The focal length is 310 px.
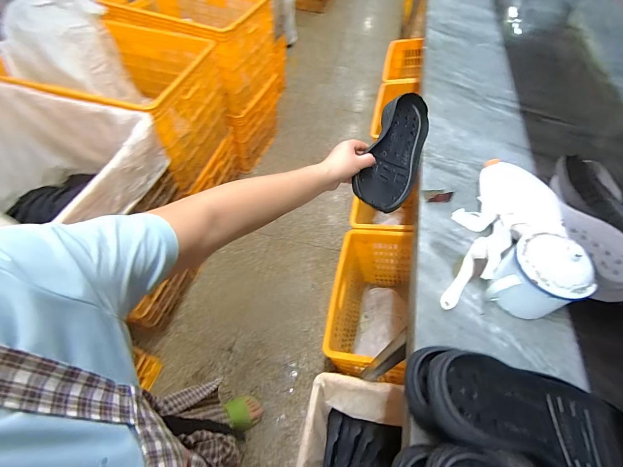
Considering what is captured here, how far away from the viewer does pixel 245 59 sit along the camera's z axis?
1.49 meters

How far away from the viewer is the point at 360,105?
2.54m

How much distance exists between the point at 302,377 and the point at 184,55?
4.700ft

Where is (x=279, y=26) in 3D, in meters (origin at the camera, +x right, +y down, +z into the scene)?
(-0.223, -1.418, 2.114)

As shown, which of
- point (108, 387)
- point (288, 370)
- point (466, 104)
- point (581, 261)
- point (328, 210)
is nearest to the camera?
point (108, 387)

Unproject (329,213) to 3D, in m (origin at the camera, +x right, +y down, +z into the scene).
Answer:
(0.104, -0.119, 1.814)

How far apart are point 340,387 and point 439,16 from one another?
1340 millimetres

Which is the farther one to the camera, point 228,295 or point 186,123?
point 228,295

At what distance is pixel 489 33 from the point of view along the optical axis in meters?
1.06

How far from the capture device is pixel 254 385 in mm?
1275

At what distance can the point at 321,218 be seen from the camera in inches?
70.27

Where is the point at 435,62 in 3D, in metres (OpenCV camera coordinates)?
(0.378, -0.519, 0.937)

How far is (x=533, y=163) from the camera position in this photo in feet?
2.39

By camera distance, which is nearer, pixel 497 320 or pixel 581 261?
pixel 581 261

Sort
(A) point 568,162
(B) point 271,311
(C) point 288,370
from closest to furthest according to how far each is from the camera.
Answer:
(A) point 568,162
(C) point 288,370
(B) point 271,311

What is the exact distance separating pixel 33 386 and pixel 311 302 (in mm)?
1336

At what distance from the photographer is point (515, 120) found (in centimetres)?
79.4

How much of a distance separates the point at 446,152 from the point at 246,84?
121.9cm

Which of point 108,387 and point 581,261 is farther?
point 581,261

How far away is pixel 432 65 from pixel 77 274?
3.366 ft

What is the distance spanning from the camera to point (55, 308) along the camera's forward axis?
199 mm

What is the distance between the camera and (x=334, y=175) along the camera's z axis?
50.7cm

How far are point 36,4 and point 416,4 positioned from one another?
7.137 ft
